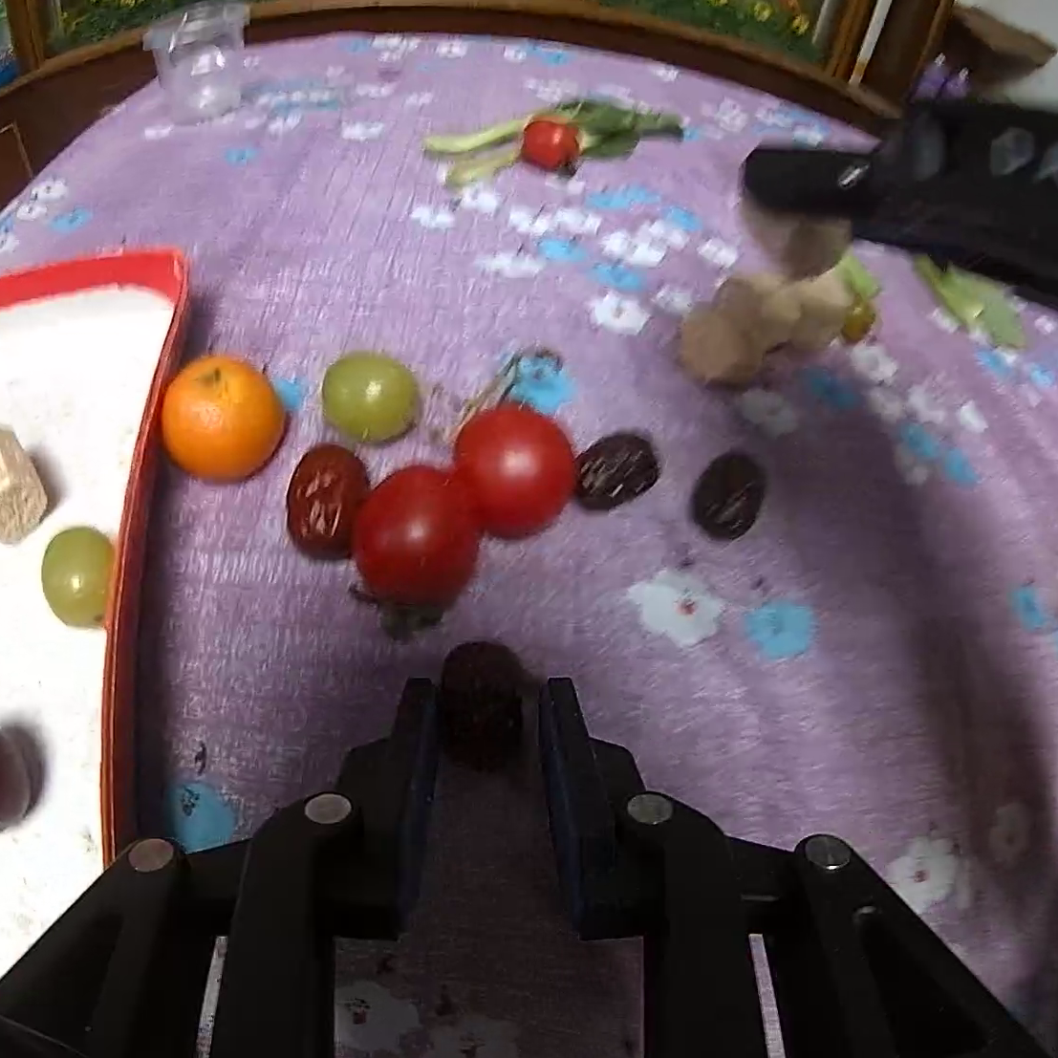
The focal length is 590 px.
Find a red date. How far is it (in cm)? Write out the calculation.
Position in the image: (327, 513)
Edges: (307, 555), (342, 446)
Apparent size = sqrt((342 - 307)^2 + (555 - 446)^2) = 114 px
Actual size ≈ 2.9 cm
Depth = focal length * actual size / apparent size = 590 * 2.9 / 114 = 15.0 cm
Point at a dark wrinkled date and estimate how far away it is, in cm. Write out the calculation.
Position in the image: (483, 701)
Edges: (474, 769), (488, 643)
Apparent size = sqrt((488 - 474)^2 + (769 - 643)^2) = 127 px
Actual size ≈ 2.8 cm
Depth = focal length * actual size / apparent size = 590 * 2.8 / 127 = 13.0 cm
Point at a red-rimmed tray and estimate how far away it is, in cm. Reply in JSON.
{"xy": [136, 532], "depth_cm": 12.1}
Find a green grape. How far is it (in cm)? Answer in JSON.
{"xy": [78, 575], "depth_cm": 11.5}
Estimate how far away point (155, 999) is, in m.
0.042
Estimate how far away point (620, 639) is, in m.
0.143
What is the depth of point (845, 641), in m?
0.149
